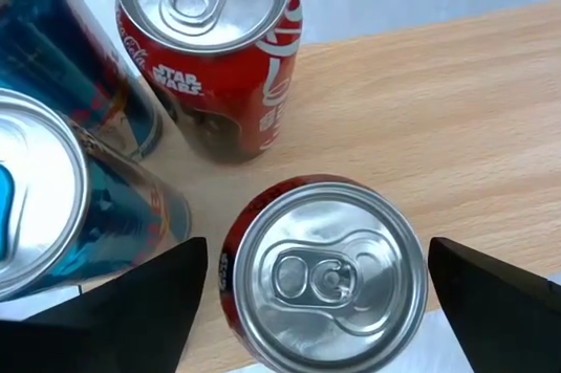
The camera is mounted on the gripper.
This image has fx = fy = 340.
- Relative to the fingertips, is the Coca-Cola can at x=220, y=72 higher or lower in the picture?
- higher
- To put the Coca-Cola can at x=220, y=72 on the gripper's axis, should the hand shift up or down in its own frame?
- up
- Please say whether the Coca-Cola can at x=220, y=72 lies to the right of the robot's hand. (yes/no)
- no
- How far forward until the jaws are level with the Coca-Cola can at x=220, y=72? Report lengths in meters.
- 0.019 meters
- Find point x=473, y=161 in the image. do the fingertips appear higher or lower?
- lower
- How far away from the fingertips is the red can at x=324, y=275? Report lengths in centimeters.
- 1.8 centimeters
